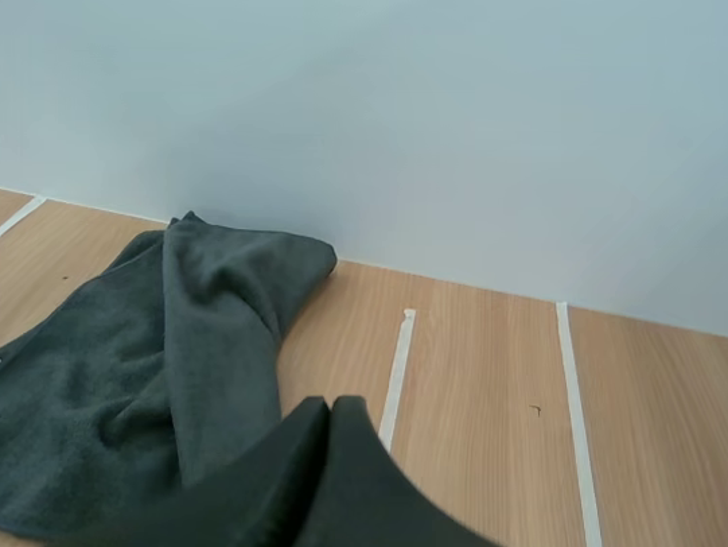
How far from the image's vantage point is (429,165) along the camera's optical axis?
1.625ft

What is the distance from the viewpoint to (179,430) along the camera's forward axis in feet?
1.206

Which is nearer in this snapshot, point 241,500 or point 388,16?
point 241,500

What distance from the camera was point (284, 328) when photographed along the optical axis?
0.485 metres

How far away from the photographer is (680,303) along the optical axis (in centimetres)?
53.7

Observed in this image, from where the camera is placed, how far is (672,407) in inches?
18.49

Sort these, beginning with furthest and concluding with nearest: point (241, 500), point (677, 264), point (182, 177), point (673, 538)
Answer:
point (182, 177) > point (677, 264) > point (673, 538) > point (241, 500)

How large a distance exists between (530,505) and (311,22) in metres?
0.423

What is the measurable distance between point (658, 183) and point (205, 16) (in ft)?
1.397

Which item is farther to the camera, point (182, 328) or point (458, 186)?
point (458, 186)

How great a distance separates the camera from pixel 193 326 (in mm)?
421

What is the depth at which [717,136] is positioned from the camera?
1.386 ft

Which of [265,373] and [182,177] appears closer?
[265,373]

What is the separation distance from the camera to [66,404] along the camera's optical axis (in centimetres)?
40.4

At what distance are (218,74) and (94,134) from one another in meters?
0.168

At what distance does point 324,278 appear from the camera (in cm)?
52.9

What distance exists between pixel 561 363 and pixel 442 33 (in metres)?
0.323

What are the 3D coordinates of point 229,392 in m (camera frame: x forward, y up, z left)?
(0.398, -0.090, 0.101)

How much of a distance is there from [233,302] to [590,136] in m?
0.346

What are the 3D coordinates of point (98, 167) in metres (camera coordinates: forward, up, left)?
(0.583, 0.115, 0.288)

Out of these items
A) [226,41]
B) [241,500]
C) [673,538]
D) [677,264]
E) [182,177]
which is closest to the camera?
[241,500]

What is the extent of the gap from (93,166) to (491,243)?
43.8 cm

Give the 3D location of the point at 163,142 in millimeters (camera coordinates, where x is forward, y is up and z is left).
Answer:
(542, 134, 204)
